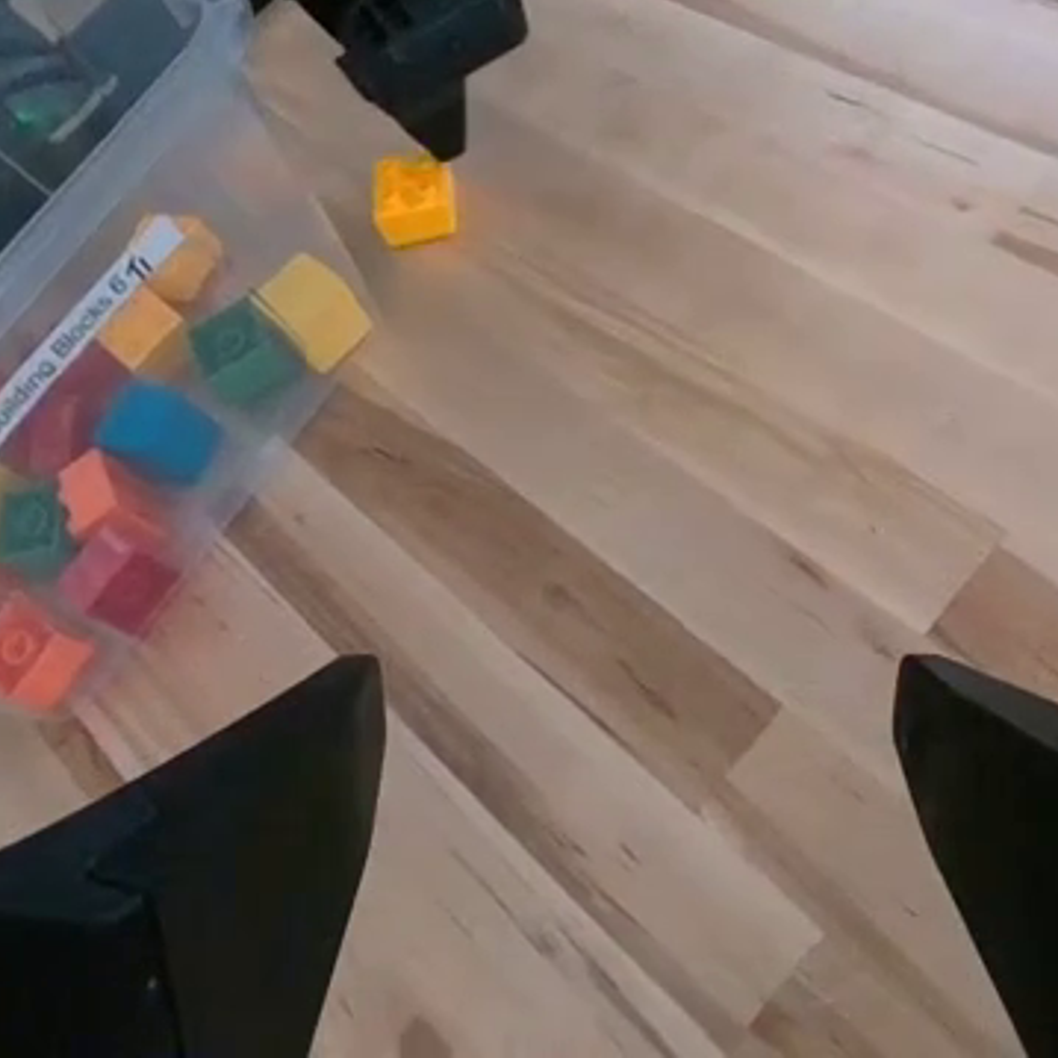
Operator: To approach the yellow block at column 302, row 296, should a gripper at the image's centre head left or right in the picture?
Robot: left
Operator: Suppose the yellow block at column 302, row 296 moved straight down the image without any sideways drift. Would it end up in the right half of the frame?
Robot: no
